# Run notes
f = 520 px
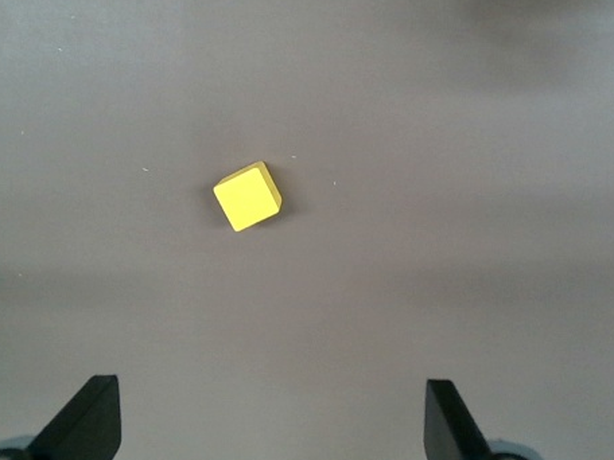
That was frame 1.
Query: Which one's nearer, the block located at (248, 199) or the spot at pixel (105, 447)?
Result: spot at pixel (105, 447)
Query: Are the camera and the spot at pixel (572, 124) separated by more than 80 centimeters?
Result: no
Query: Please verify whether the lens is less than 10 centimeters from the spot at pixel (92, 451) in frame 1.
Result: no
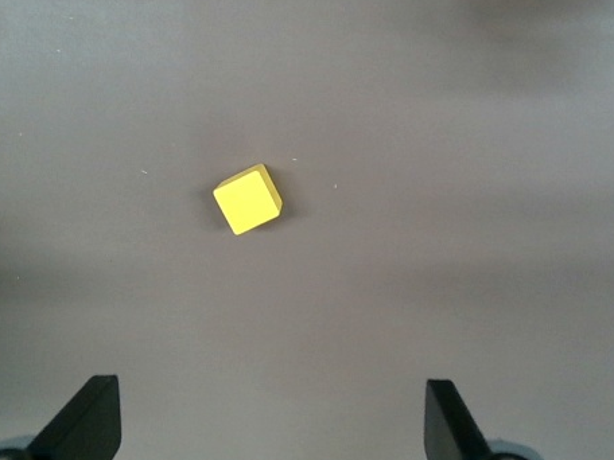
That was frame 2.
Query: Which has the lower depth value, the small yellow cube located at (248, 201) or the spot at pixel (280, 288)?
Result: small yellow cube located at (248, 201)
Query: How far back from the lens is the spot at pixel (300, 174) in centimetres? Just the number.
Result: 54.0
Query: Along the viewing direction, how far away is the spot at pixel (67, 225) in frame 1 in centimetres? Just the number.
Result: 56.5
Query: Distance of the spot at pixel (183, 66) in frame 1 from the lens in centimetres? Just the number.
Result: 51.7
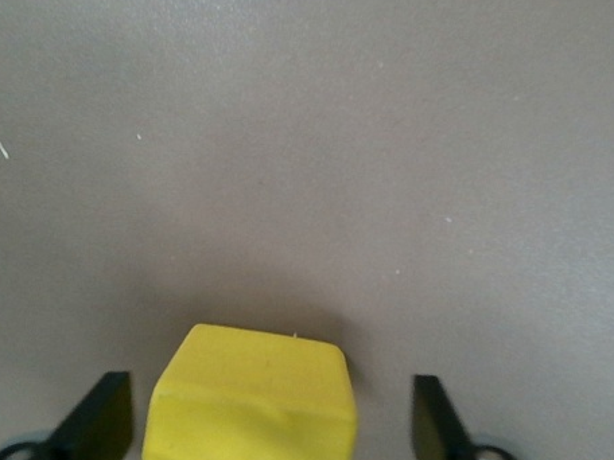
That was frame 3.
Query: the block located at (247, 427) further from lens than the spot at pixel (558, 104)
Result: no
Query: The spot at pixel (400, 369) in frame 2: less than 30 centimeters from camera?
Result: no
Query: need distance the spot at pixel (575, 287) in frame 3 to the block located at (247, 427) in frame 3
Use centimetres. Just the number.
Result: 11.7
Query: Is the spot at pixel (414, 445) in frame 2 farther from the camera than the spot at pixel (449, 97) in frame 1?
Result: yes
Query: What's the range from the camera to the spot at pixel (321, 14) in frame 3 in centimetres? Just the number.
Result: 15.8
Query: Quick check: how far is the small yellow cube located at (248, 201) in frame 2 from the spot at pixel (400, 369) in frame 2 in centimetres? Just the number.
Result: 26.8
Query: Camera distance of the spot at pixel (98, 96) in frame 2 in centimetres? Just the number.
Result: 52.1
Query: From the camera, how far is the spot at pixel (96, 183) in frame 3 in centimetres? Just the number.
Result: 16.3
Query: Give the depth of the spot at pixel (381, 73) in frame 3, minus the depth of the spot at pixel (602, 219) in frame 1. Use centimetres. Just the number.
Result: -39.3
